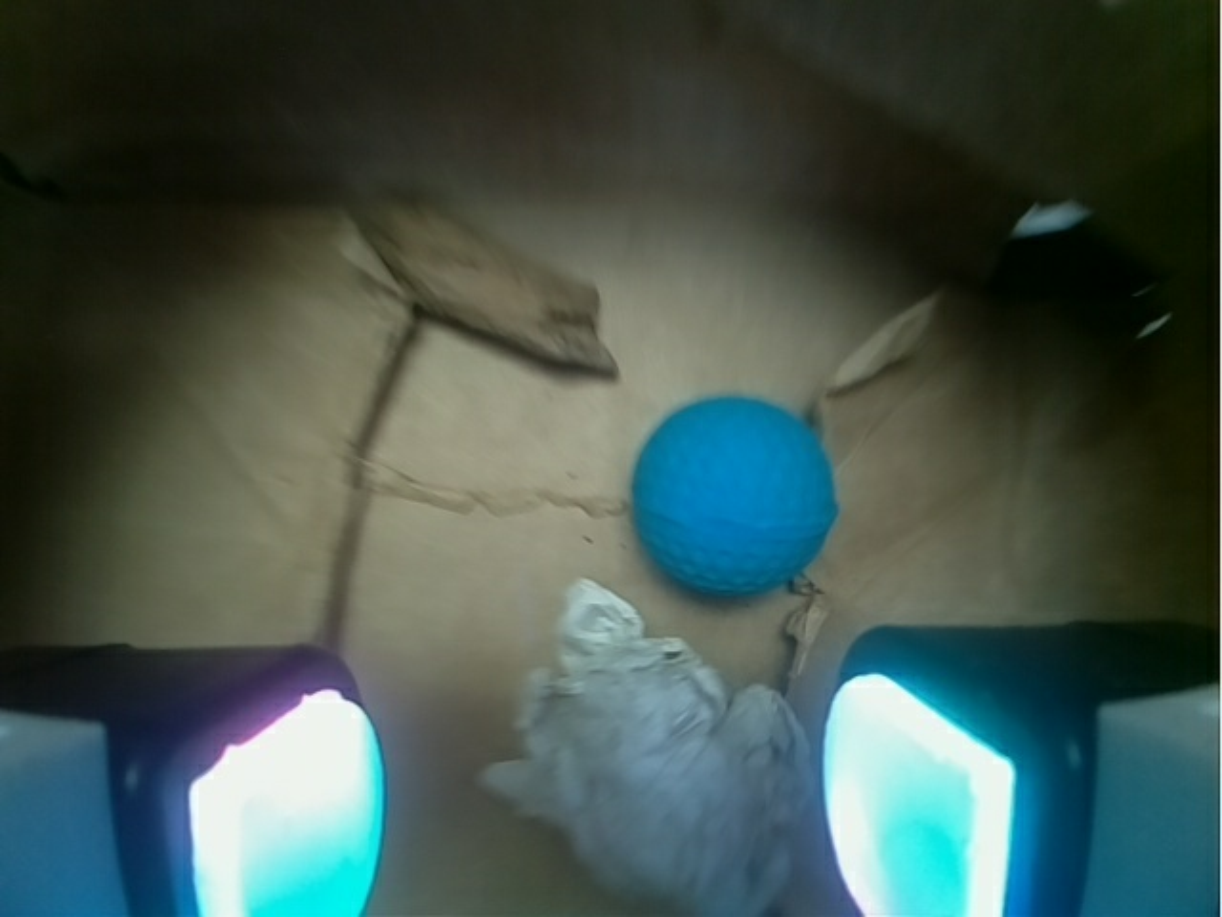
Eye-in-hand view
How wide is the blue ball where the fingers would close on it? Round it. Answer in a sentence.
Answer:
The real-world width of the blue ball is close to 4 cm.
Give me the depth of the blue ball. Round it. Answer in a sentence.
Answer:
Seen from the camera, the blue ball lies at a depth of 11 cm.
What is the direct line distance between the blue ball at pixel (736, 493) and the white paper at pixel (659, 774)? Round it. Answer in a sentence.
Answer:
The 3D distance between the blue ball and the white paper comes to 5 cm.
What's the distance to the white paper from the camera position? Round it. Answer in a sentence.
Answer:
The distance between the lens and the white paper is 10 cm.
